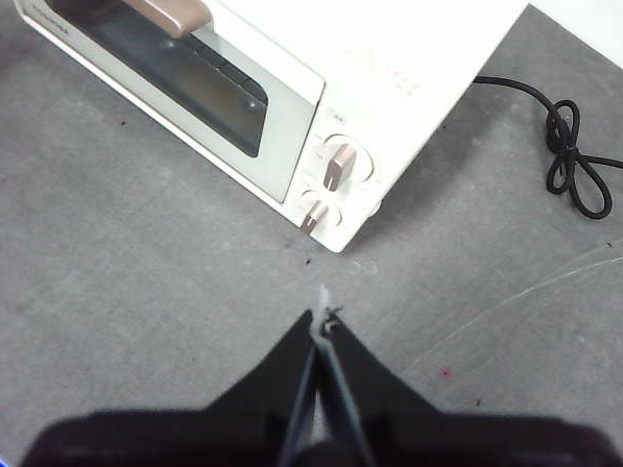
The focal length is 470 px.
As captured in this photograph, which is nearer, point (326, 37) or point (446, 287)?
point (326, 37)

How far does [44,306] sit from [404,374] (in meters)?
0.297

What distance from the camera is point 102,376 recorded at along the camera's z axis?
35.7 centimetres

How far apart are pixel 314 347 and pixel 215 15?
23.7 centimetres

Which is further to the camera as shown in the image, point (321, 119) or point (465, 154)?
point (465, 154)

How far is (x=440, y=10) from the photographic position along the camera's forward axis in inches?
11.83

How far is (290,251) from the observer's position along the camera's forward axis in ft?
1.419

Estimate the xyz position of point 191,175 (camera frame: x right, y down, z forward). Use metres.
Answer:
(-0.112, -0.054, 0.440)

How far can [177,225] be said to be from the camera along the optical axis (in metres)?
0.418

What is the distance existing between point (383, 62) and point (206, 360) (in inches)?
10.24

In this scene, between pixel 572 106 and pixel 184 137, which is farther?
pixel 572 106

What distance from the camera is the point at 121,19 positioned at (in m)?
0.442

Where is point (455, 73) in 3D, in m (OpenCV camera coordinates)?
(0.086, -0.096, 0.281)

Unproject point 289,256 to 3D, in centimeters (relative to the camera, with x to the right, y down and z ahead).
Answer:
(-2.0, 2.2, 43.0)

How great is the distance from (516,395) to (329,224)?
0.771 feet

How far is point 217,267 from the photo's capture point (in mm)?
411

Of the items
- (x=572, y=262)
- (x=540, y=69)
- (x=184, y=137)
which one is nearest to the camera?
(x=184, y=137)

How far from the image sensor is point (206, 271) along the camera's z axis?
407mm

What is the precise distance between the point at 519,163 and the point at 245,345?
373 mm

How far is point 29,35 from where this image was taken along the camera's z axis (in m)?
0.459

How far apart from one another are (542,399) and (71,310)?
0.411 meters

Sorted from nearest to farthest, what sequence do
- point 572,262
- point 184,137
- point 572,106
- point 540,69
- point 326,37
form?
point 326,37 → point 184,137 → point 572,262 → point 572,106 → point 540,69

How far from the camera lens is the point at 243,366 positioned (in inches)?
15.10
